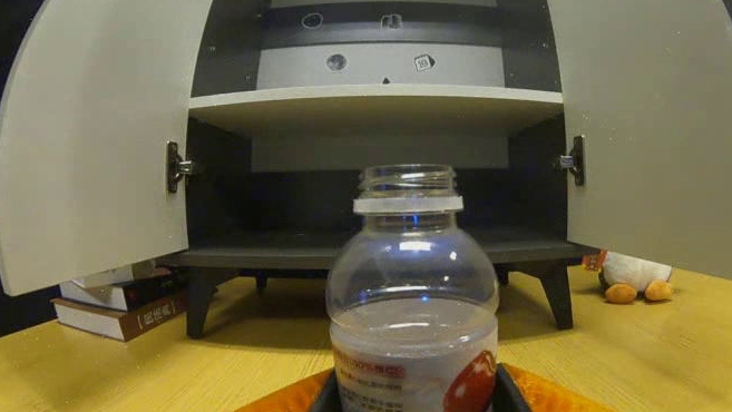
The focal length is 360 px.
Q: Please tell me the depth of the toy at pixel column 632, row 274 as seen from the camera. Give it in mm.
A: ~406 mm
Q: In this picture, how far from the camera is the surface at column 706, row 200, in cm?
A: ~15.6 cm
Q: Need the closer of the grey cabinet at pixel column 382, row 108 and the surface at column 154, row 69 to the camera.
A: the surface at column 154, row 69
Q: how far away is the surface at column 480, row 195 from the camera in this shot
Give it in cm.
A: ~57.9 cm
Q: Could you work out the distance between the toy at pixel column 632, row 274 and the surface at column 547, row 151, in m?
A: ~0.250 m
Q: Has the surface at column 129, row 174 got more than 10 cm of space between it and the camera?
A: yes
